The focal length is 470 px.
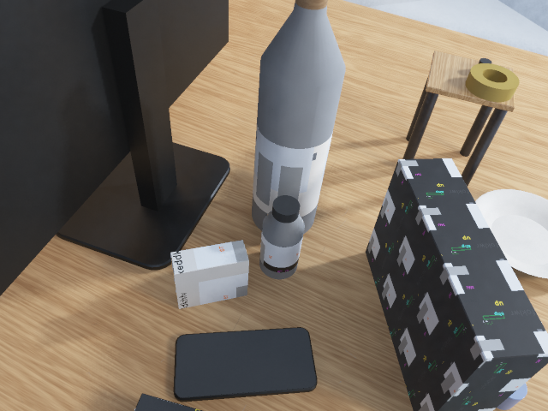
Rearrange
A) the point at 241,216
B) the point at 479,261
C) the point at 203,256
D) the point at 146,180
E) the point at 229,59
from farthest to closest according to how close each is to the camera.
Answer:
the point at 229,59 > the point at 241,216 > the point at 146,180 > the point at 203,256 > the point at 479,261

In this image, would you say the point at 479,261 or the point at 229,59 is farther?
the point at 229,59

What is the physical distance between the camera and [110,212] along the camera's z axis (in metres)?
0.615

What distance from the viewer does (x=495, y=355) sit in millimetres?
348

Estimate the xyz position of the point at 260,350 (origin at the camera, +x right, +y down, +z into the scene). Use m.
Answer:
(-0.014, 0.156, 0.501)

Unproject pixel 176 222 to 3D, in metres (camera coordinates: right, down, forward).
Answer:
(-0.128, 0.022, 0.612)

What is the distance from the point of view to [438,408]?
1.382 feet

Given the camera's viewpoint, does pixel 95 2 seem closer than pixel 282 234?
Yes

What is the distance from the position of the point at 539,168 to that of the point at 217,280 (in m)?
0.569

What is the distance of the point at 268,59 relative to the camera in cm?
46.1

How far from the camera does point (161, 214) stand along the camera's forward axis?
619 mm

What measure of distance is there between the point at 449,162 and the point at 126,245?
1.285 ft

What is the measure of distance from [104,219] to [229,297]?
199mm

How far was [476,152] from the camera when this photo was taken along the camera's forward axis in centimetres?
66.1

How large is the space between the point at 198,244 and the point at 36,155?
0.243 meters

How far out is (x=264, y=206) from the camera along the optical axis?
0.590 metres

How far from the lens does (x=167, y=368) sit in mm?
489

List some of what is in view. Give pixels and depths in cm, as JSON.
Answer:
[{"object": "phone", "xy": [243, 364], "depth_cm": 49.0}, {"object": "monitor", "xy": [92, 118], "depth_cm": 46.9}, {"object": "bottle", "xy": [282, 238], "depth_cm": 51.8}]
